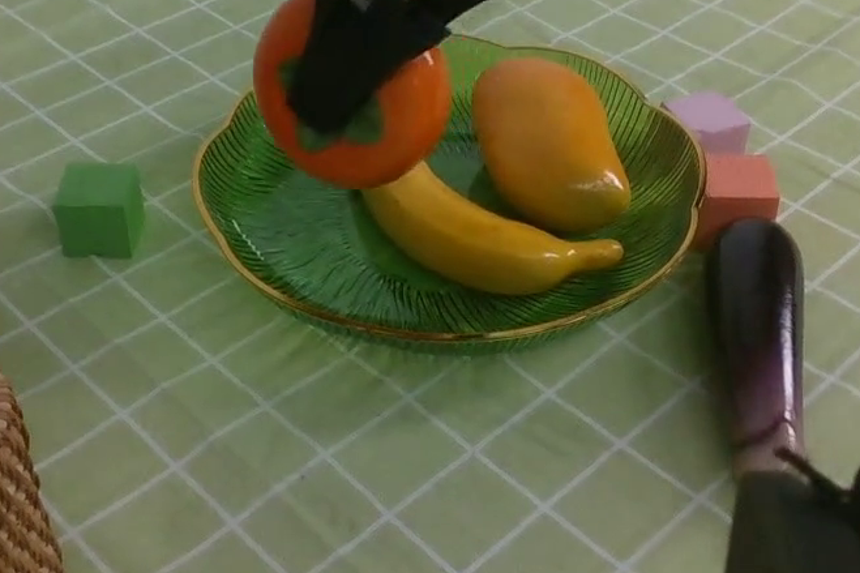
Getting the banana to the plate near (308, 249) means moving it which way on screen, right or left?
left
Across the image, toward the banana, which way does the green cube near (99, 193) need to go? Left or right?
right
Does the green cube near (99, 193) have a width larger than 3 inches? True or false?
false
